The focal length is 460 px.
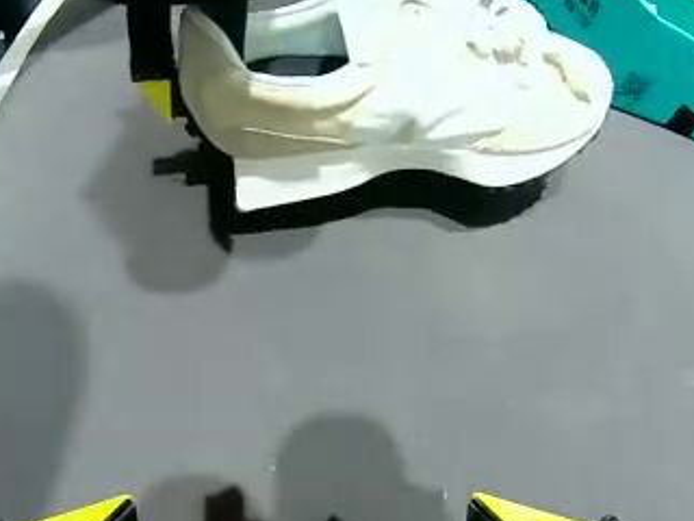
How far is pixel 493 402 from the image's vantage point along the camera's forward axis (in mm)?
264

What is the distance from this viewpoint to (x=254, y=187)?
0.26 m

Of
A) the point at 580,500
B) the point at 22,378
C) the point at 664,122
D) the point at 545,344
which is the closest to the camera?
the point at 22,378

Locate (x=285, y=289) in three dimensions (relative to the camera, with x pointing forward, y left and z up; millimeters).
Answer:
(277, 37, -18)

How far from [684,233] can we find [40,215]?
58.1 cm

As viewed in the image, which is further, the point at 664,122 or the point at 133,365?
the point at 664,122

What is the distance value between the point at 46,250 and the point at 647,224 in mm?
505

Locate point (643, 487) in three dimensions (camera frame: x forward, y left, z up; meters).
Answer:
(0.252, -0.221, -0.149)

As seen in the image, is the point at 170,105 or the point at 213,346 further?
the point at 213,346

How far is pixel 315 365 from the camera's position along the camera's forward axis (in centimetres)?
25.7

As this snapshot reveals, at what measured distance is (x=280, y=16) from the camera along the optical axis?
0.867 feet

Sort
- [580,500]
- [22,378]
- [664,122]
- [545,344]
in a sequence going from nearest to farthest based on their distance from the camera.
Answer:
[22,378], [580,500], [545,344], [664,122]

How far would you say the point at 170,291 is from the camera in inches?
10.41

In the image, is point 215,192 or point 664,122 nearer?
point 215,192

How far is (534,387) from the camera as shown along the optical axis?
0.900 ft

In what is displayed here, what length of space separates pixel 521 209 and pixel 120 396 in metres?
0.31

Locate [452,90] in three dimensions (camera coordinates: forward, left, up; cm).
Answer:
(24.7, -6.1, 9.8)

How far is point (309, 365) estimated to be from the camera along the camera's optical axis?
0.842 ft

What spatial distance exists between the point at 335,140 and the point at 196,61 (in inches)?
3.29

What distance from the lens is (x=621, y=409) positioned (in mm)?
278

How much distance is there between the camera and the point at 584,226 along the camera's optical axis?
0.35m

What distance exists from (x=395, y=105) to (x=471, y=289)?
13.3 centimetres

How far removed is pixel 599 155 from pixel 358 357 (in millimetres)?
335
